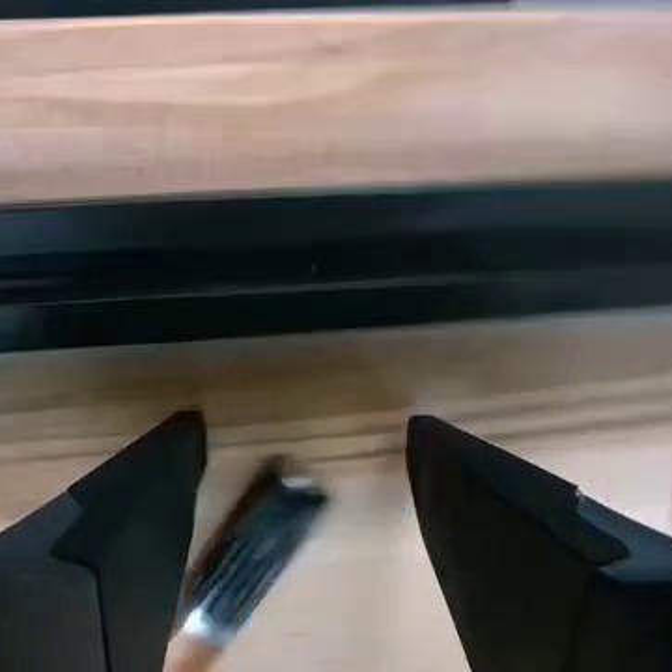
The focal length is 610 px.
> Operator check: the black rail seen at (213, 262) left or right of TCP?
left
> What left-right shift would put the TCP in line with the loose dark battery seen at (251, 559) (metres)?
left by 0.011 metres
